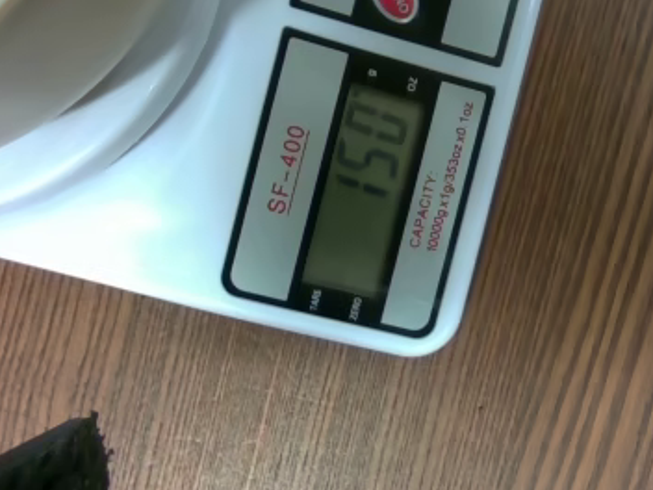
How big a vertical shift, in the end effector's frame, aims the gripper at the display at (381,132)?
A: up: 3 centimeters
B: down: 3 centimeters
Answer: A
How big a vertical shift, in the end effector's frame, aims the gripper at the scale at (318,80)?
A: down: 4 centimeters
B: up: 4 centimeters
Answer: B
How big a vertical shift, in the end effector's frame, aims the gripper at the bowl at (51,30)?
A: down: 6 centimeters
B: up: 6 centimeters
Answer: B
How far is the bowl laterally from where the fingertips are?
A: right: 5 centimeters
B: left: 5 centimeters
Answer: B
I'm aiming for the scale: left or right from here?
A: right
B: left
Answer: B
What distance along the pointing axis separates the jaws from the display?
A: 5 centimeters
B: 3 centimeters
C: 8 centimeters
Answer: C
